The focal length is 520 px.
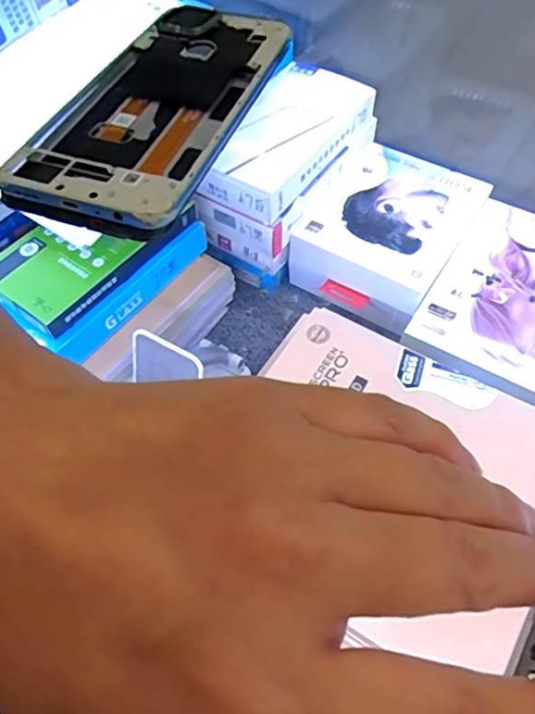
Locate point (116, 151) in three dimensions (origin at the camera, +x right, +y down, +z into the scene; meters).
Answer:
(-0.066, -0.090, 0.230)

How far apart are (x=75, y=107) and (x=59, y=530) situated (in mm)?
210

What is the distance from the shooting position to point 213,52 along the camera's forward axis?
0.858ft

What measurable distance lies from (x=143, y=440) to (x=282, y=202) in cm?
39.9

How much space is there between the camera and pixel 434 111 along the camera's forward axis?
59.8cm

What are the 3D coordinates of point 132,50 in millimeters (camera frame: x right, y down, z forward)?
(-68, -154, 265)

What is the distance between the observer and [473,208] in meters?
0.524

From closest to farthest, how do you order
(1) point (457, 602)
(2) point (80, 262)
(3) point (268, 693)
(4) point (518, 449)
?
(3) point (268, 693) < (1) point (457, 602) < (4) point (518, 449) < (2) point (80, 262)

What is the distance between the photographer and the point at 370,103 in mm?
526

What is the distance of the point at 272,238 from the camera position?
18.71 inches

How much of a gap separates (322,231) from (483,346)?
182mm

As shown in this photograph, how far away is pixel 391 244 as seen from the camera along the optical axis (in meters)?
0.486

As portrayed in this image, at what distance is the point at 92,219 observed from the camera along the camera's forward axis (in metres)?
0.197

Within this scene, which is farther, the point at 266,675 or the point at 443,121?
the point at 443,121

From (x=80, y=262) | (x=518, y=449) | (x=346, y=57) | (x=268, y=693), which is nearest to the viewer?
(x=268, y=693)

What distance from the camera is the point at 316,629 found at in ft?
0.273

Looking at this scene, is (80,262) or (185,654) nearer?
(185,654)

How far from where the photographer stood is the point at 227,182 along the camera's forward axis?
45.7cm

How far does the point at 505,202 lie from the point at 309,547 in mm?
547

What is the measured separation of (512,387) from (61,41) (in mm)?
561

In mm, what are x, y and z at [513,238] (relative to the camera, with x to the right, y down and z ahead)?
(237, -114, 506)

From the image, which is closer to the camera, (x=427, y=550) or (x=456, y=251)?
(x=427, y=550)

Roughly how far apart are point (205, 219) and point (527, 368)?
12.37 inches
